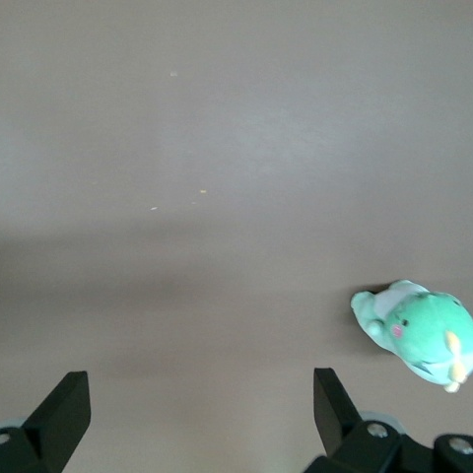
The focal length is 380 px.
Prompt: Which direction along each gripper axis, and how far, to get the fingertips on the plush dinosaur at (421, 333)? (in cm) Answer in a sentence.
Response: Move 24.0 centimeters to the right, 8.4 centimeters down and 26.9 centimeters forward.

